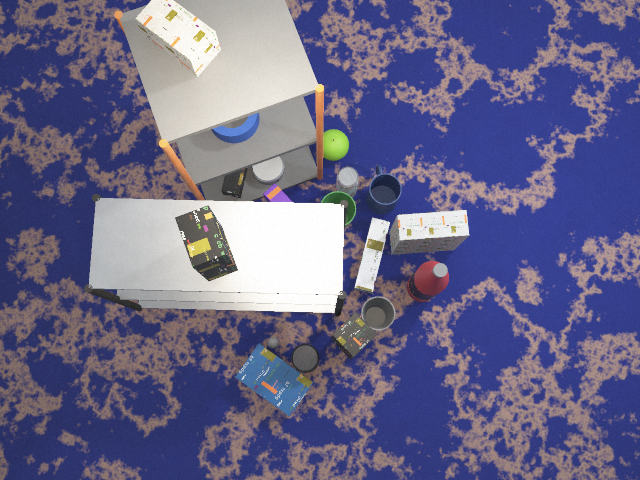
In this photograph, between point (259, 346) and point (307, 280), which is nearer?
point (307, 280)

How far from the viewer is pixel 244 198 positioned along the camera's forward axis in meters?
1.907

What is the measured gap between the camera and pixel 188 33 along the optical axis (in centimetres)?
127.8

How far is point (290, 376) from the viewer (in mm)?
1774

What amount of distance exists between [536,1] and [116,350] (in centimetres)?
145.0

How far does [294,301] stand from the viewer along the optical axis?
165.8cm

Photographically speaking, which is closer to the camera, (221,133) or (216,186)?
(221,133)

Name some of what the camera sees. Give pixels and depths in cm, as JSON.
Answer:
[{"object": "bottle", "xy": [428, 281], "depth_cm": 165.5}, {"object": "box", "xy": [428, 232], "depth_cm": 170.0}]

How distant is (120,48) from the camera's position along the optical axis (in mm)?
1998

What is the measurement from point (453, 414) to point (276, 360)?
45.7cm

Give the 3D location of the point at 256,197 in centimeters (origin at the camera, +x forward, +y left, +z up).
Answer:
(190.7, 16.4, 11.0)

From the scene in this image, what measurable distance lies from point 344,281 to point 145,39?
2.634ft

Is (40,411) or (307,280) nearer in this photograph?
(307,280)

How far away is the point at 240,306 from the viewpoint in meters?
1.860

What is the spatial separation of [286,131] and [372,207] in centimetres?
36.0

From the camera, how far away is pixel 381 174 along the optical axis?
1.819 m

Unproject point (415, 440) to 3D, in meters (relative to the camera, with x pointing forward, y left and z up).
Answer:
(1.809, -0.234, -0.490)

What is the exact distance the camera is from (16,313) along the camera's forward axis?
1867mm
